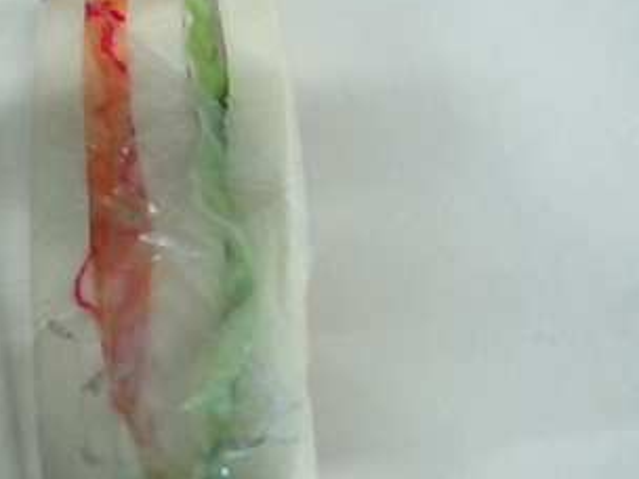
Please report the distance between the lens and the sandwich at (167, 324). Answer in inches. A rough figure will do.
4

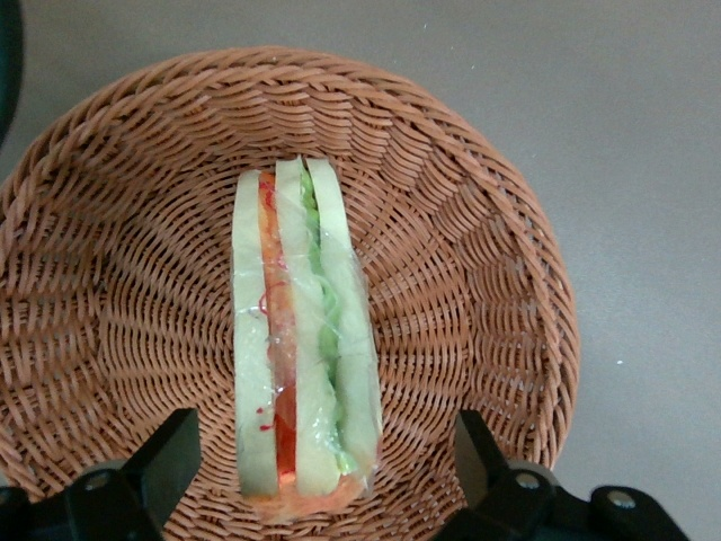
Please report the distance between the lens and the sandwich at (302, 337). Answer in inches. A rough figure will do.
6

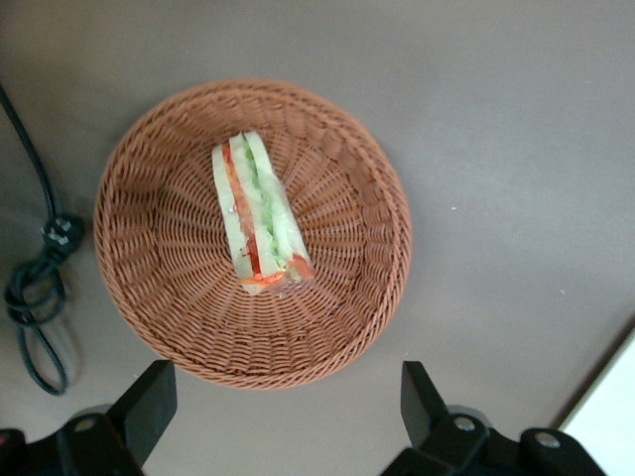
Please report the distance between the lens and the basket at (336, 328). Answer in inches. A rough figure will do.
16

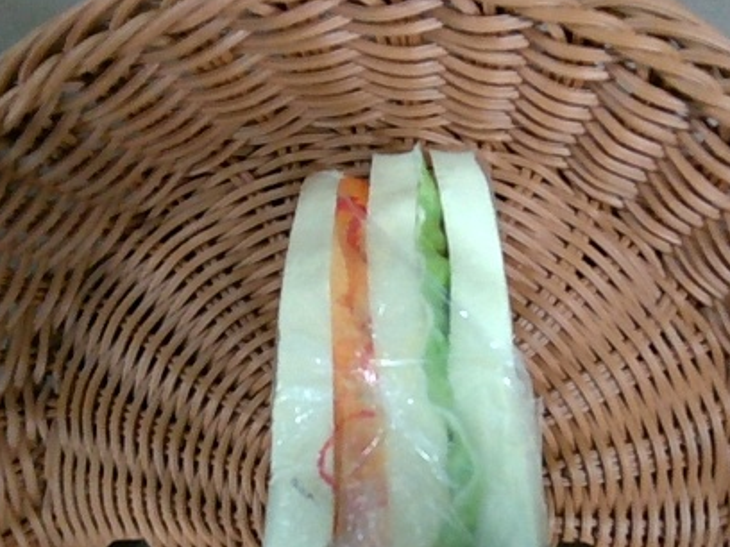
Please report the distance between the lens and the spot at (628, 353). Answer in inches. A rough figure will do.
7

